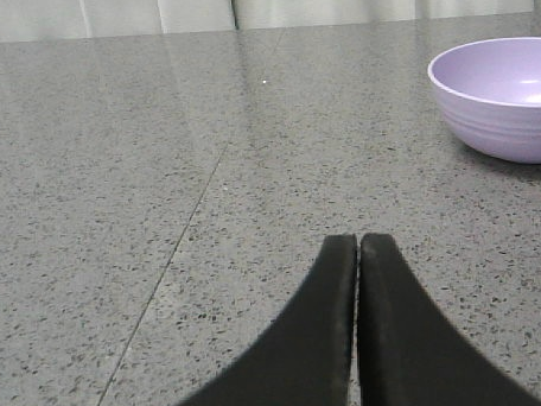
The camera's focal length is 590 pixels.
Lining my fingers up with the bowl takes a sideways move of 9.0 centimetres to the right.
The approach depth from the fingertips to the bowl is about 23.1 centimetres.
